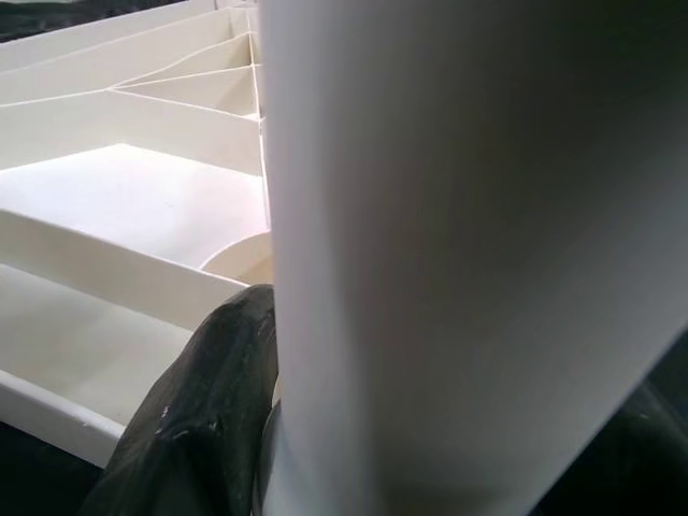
Prompt: Could you estimate how far the leg @ (462,247) is from the camera, in centimeters?
Response: About 5.4 cm

Prompt: Report the depth value at the surface at (597,19). (in centimeters)
Response: About 4.3 cm

Prompt: How far back from the lens is the surface at (100,317), in centimeters?
Response: About 15.2 cm

Prompt: The surface at (631,48) — depth, in centimeters?
Response: About 4.4 cm

Prompt: For this image, determine the depth of the surface at (223,331). (in centimeters)
Response: About 6.8 cm

Prompt: Estimate depth: the surface at (664,174). (in centimeters)
Response: About 5.0 cm

Prompt: The surface at (200,377) is less than 3 cm from camera, true? Return a boolean.
Response: False

